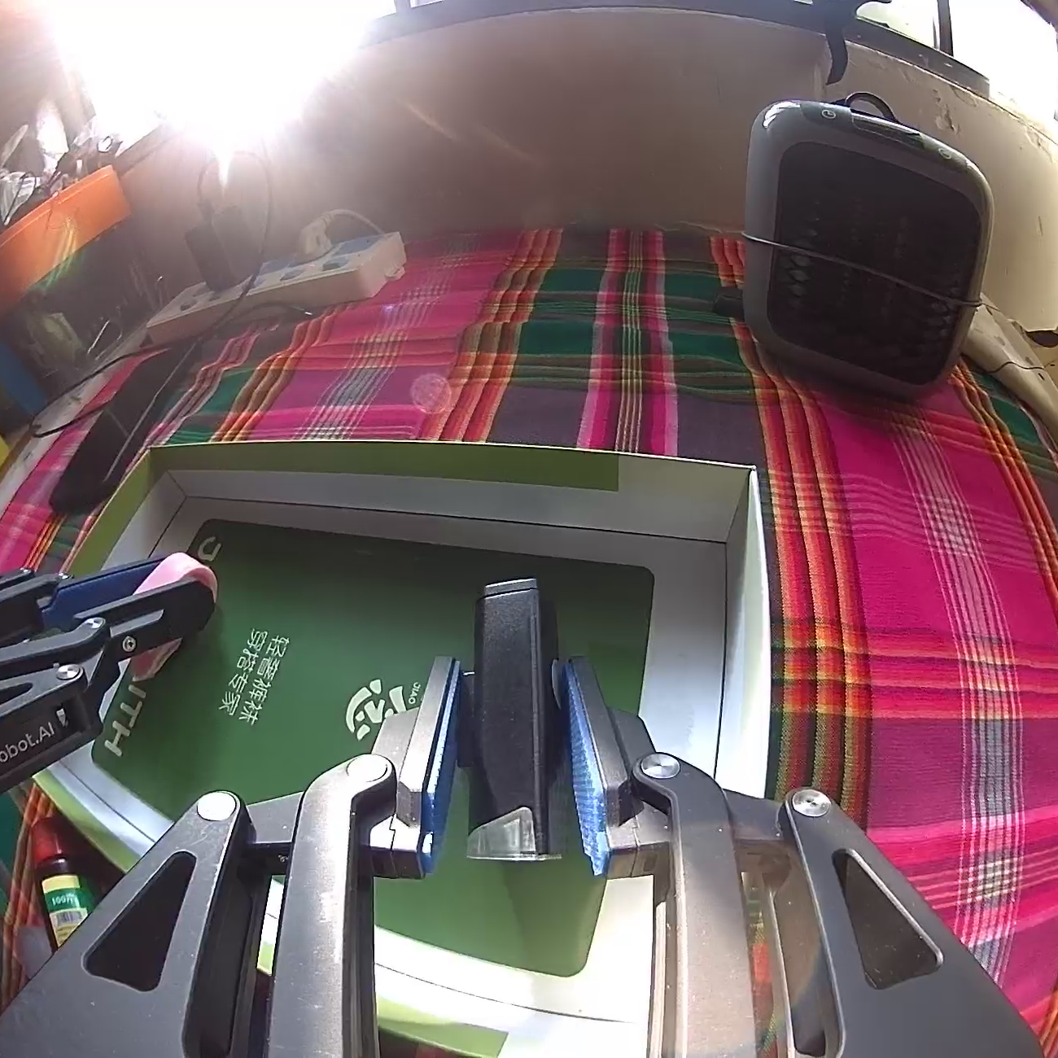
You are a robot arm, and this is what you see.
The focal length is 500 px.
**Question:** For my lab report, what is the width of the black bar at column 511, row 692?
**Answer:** About 19 millimeters.

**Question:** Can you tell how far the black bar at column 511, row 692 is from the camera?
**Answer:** About 105 millimeters.

